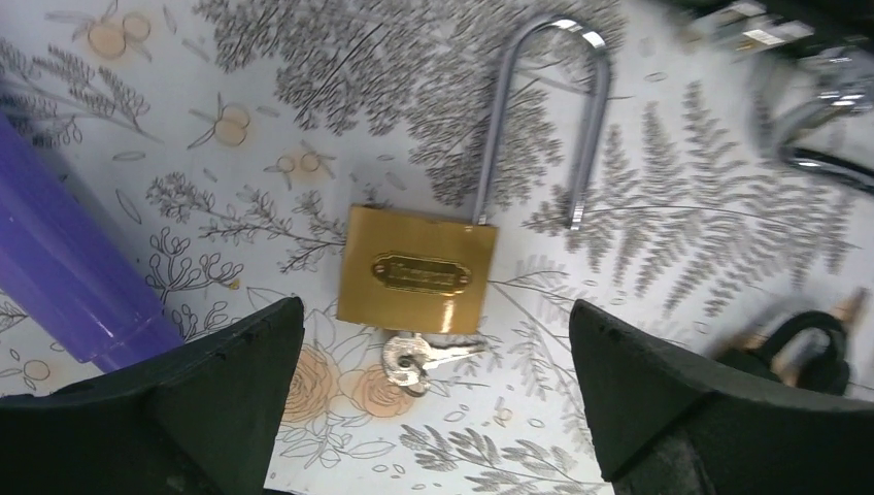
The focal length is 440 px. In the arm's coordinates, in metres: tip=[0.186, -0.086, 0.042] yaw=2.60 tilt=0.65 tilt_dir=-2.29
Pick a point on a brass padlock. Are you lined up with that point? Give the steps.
Brass padlock: at (416, 257)
Going straight down, the gripper lands at: (425, 288)
Error right in the image ≈ -0.004 m
Error up in the image ≈ 0.013 m
Image right, in the arm's axes = (cos(yaw), sin(yaw)) = (cos(2.60), sin(2.60)) = (-0.857, 0.516)
Image up, in the arm's axes = (-sin(yaw), cos(yaw)) = (-0.516, -0.857)
Move = error right * image right + error up * image up = -0.004 * (-0.857, 0.516) + 0.013 * (-0.516, -0.857) = (-0.003, -0.013) m
Target = tip + move = (0.186, -0.086) + (-0.003, -0.013) = (0.183, -0.099) m
Length of the move = sqrt((-0.003)^2 + (-0.013)^2) = 0.013 m
Lined up (within 0.02 m)? 0.013 < 0.02, so yes
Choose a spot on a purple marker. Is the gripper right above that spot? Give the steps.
Purple marker: at (68, 275)
Going straight down, the gripper lands at: (425, 288)
Error right in the image ≈ -0.118 m
Error up in the image ≈ 0.012 m
Image right, in the arm's axes = (cos(yaw), sin(yaw)) = (cos(2.60), sin(2.60)) = (-0.857, 0.516)
Image up, in the arm's axes = (-sin(yaw), cos(yaw)) = (-0.516, -0.857)
Move = error right * image right + error up * image up = -0.118 * (-0.857, 0.516) + 0.012 * (-0.516, -0.857) = (0.095, -0.071) m
Target = tip + move = (0.186, -0.086) + (0.095, -0.071) = (0.281, -0.157) m
Length of the move = sqrt(0.095^2 + (-0.071)^2) = 0.119 m
Lined up (within 0.02 m)? 0.119 >= 0.02, so no
